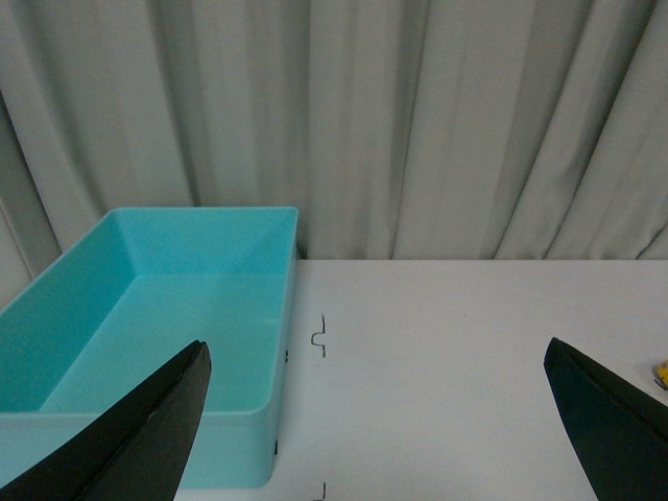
Find the distance between the spot at (520, 201) and the camera. (in centimetres)
53.5cm.
Let me know the depth of the teal bin near (281, 344). (in centimetres)
35.3cm.
how far is the spot at (501, 133) from the teal bin near (281, 344) in real life
(in centimetres)
35.0cm.
Please report the distance between the lens and the spot at (497, 436). (in centimetres)
37.2cm.
Based on this photo, what's the distance between the spot at (497, 436) and the spot at (169, 60) (centimetres)?
49.2cm.
Need the closer of the spot at (205, 67) and the spot at (650, 460) to the camera.
The spot at (650, 460).
How far apart are the spot at (520, 201) and the spot at (650, 460) in real space, point to point (centimetres)?
51.1cm.
